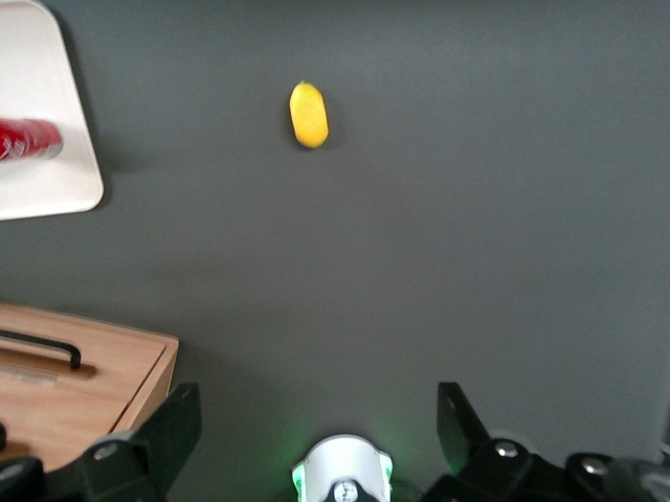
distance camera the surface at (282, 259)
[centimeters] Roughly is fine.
about 62 centimeters
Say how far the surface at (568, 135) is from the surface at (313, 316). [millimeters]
about 485 millimeters
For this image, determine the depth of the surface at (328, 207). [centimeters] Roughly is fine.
about 61 centimeters
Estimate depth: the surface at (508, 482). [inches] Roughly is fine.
about 3 inches
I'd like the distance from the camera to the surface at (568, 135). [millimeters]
about 610 millimeters
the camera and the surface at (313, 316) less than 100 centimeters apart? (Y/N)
Y
